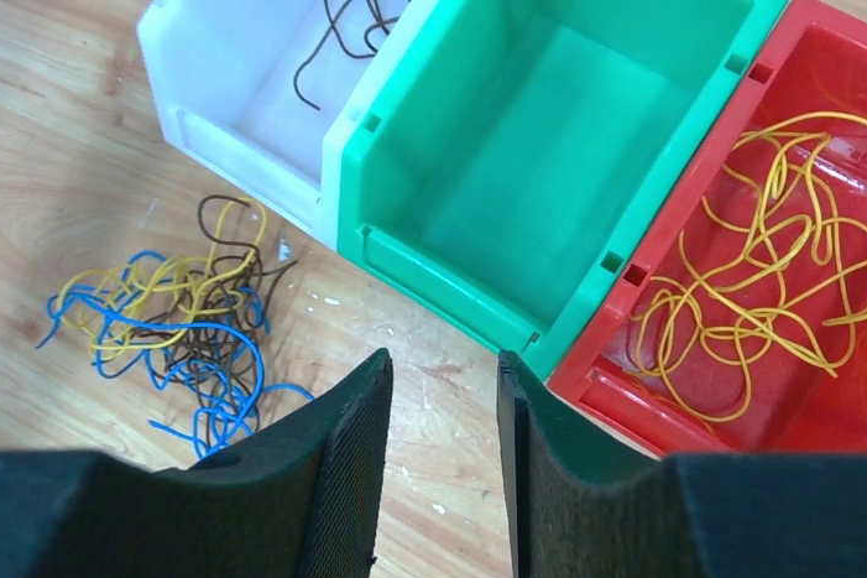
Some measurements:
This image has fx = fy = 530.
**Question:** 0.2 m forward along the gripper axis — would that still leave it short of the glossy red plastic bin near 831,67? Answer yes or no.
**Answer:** no

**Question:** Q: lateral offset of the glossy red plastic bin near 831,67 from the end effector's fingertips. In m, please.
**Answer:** 0.148 m right

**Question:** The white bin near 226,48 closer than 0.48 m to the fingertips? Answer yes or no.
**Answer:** yes

